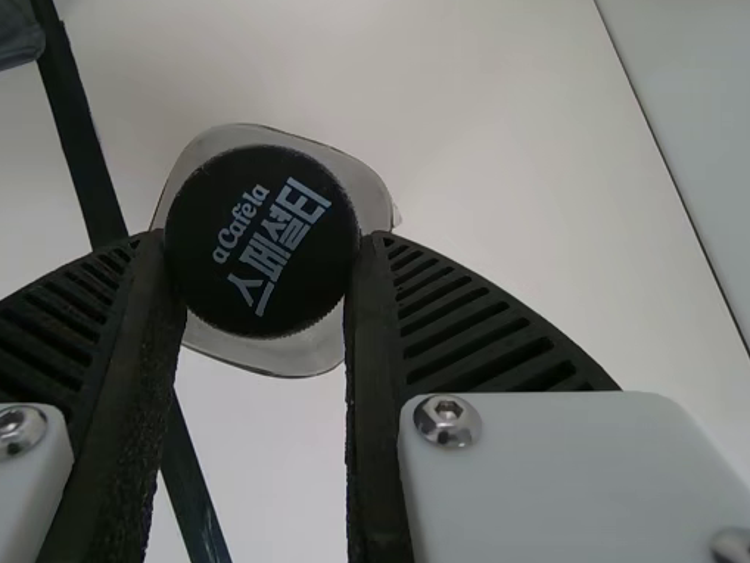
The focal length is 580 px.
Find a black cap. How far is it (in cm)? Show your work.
Pixel: (261, 229)
Edges: (165, 242), (357, 242)
Size in pixels = 357 - 165 = 192 px
Actual size ≈ 3.7 cm
Distance from the camera = focal length * actual size / size in pixels = 580 * 3.7 / 192 = 11.2 cm
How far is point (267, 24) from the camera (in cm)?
32.4
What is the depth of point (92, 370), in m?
0.08
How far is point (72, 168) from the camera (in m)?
0.30
